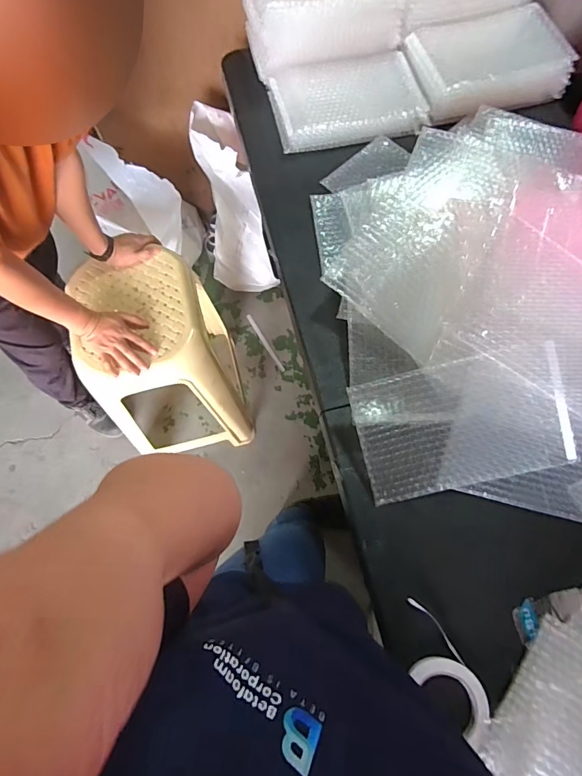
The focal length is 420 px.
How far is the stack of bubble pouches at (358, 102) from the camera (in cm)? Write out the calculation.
Opposite edges: (273, 114), (421, 90)
True size ≈ 31.6 cm
Apparent size = √((421 − 273)² + (114 − 90)²) = 150 px
Depth = focal length × true size ÷ apparent size = 420 × 31.6 ÷ 150 = 88.5 cm
